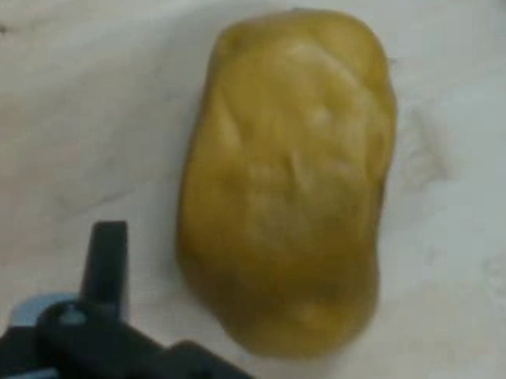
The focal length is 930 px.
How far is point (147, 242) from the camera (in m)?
0.274
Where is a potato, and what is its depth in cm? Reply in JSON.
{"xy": [288, 174], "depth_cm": 22.7}
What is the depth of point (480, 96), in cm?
27.5
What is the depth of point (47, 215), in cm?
27.8
